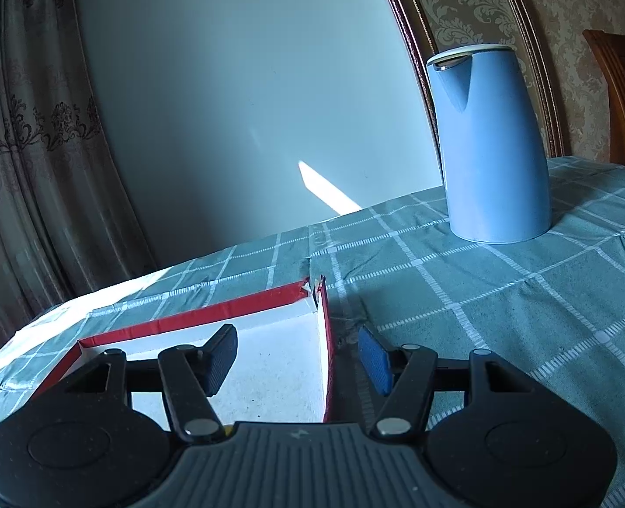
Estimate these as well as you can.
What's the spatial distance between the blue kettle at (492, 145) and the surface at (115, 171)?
roughly 135.0 cm
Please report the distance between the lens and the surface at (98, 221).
Somewhere near 107.9 cm.
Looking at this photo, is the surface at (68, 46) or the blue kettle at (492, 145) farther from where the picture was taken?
The farther one is the surface at (68, 46).
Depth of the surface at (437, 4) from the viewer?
Approximately 64.7 cm.
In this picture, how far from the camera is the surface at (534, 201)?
I'd say 30.5 cm.
